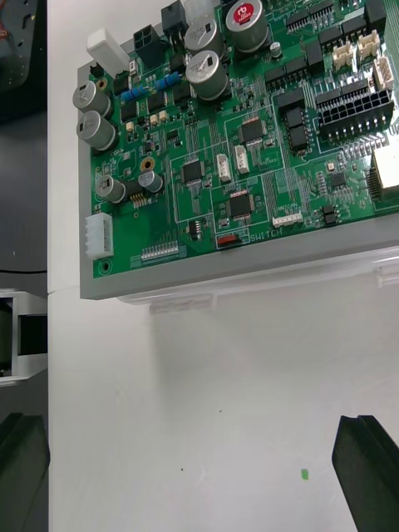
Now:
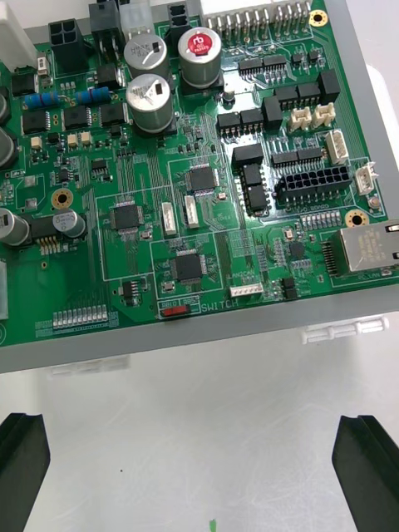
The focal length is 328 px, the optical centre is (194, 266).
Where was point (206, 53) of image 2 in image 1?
[249, 19]
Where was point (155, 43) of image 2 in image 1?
[208, 24]
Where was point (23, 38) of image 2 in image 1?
[119, 51]
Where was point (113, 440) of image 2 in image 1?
[214, 385]
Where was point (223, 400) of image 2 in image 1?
[315, 358]
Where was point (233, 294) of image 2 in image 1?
[275, 224]
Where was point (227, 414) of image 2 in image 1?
[320, 372]
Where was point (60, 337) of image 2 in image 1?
[146, 266]
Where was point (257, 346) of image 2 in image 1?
[352, 307]
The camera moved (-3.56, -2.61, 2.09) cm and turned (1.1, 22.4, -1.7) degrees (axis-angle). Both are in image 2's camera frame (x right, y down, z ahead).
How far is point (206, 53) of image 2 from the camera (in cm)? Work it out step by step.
Same point in image 1: (249, 19)
Lens distortion: too large to triangulate
Depth by eye ≈ 13.0 cm
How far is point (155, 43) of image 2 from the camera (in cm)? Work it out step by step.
Same point in image 1: (208, 24)
Lens distortion: too large to triangulate
Depth by eye ≈ 13.2 cm
